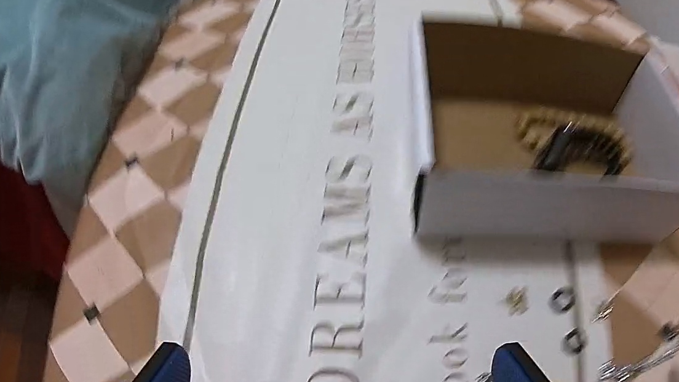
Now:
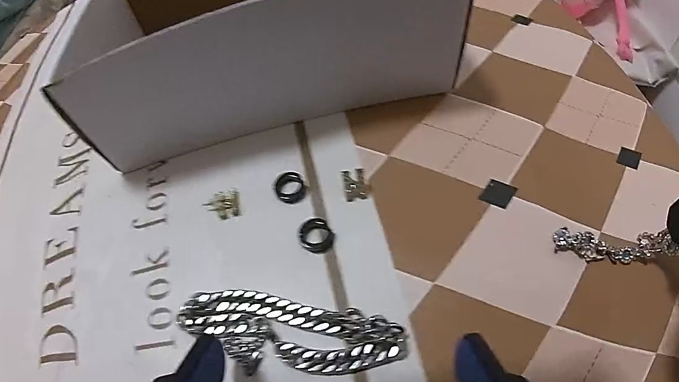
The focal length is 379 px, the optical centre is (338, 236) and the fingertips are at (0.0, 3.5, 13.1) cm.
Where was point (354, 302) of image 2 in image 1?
out of view
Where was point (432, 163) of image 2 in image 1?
[643, 300]
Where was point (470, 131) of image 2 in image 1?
[665, 280]
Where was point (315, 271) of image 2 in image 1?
[569, 366]
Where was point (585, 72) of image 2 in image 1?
out of view
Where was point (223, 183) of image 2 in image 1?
[513, 279]
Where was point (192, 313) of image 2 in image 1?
out of view
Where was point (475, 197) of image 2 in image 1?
[658, 330]
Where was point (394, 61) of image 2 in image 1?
[645, 225]
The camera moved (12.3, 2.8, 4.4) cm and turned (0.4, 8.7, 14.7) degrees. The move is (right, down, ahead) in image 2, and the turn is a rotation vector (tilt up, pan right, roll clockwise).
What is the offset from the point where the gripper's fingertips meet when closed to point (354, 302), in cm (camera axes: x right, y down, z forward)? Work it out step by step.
In image 1: out of view, so can't triangulate
Depth by eye ≈ 13.9 cm
Right of the camera = (x - centre x) × depth / focal length = (354 - 338) × 13.9 / 379 = 0.6 cm
Down from the camera = (y - centre y) × depth / focal length = (302 - 236) × 13.9 / 379 = 2.4 cm
Offset = (right, down, depth) - fingertips = (0.6, 2.4, 13.9) - (0.0, 3.5, 13.1) = (0.6, -1.1, 0.8) cm
Would closing now pinch that exact spot? maybe
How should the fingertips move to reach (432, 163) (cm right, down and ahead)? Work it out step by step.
In image 1: (643, 300)
Lens distortion: too large to triangulate
Depth by eye ≈ 16.1 cm
Right of the camera = (x - centre x) × depth / focal length = (432 - 338) × 16.1 / 379 = 4.0 cm
Down from the camera = (y - centre y) × depth / focal length = (163 - 236) × 16.1 / 379 = -3.1 cm
Offset = (right, down, depth) - fingertips = (4.0, -3.1, 16.1) - (0.0, 3.5, 13.1) = (4.0, -6.6, 3.0) cm
Would closing now pinch that exact spot? no
